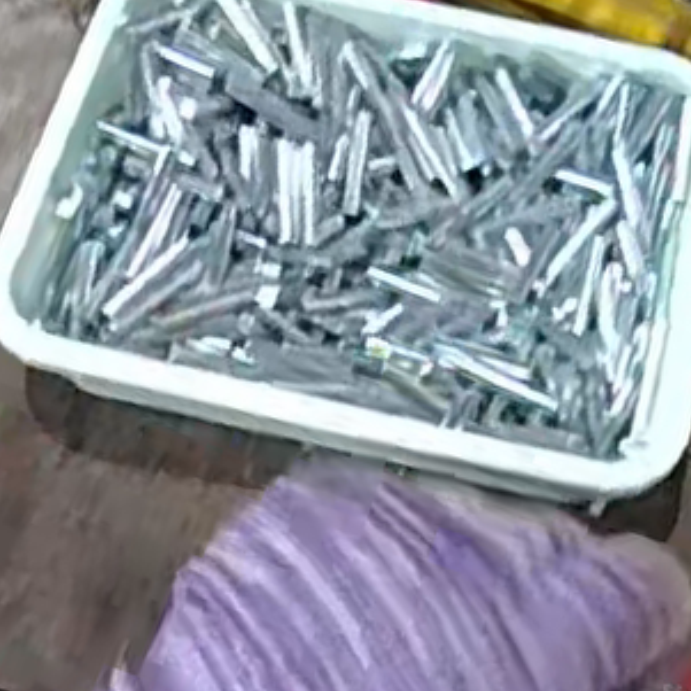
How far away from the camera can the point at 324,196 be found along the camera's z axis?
0.358 metres

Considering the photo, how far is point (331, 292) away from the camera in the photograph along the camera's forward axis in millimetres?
354

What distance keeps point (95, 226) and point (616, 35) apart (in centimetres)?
15.1

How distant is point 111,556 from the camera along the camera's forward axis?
13.68 inches

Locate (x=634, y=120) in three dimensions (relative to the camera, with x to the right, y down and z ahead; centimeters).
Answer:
(7.9, -6.1, 35.8)

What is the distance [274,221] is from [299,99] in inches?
1.41

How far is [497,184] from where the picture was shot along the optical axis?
363 millimetres

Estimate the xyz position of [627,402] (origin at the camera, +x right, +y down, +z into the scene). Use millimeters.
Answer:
(70, 14, 330)

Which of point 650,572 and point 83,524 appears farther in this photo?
point 83,524

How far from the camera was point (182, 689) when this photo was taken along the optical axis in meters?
0.265

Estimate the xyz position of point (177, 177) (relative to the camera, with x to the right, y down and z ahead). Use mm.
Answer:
(-44, -44, 350)

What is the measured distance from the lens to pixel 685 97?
0.354 metres

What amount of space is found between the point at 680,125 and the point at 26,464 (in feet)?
0.640

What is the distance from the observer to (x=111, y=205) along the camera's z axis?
1.132ft

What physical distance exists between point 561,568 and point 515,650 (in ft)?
0.068

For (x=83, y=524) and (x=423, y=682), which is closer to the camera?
(x=423, y=682)

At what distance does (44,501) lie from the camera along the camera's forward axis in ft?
1.149

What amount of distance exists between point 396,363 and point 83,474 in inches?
3.41

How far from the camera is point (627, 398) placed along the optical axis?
33.0 centimetres

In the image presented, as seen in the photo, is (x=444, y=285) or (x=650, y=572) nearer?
(x=650, y=572)

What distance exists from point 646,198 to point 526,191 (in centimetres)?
3.2
